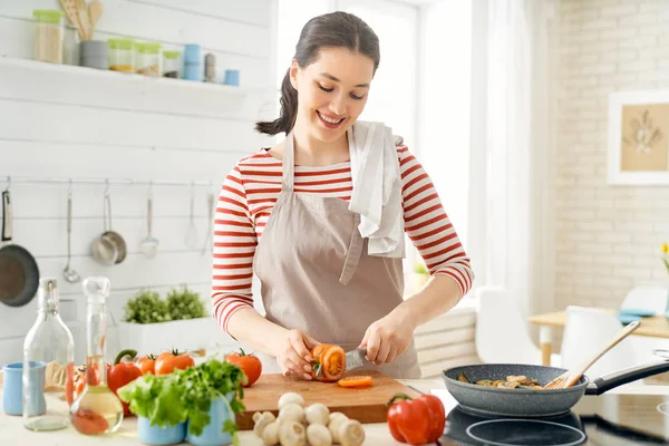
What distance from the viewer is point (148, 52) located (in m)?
3.68

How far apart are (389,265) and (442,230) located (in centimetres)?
16

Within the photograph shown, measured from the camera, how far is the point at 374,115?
5.36m

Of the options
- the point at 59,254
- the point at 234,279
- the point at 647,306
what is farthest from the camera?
the point at 647,306

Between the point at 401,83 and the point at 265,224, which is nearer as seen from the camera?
the point at 265,224

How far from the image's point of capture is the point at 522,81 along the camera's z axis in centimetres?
581

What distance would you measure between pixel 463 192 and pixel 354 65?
371 centimetres

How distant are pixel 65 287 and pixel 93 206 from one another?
1.15ft

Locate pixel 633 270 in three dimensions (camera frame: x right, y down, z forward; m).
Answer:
(2.06, 0.33, 6.01)

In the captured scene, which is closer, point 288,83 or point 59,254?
point 288,83

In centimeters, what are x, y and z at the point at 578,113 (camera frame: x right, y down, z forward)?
(174, -79, 625)

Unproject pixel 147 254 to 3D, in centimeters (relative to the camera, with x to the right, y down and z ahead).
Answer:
(-81, 14, 379)

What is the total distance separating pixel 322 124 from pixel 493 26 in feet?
12.9

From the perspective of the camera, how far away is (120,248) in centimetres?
368

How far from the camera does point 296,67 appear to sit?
2.17 m

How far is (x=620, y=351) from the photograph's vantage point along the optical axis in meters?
4.05

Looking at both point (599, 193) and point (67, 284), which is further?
point (599, 193)

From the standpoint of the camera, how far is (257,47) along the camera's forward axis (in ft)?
14.1

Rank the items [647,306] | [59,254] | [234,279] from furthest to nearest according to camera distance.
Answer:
1. [647,306]
2. [59,254]
3. [234,279]

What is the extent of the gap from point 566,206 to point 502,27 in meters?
1.45

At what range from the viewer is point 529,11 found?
5.85 metres

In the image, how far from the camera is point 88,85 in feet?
11.8

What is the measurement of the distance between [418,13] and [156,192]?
2623 millimetres
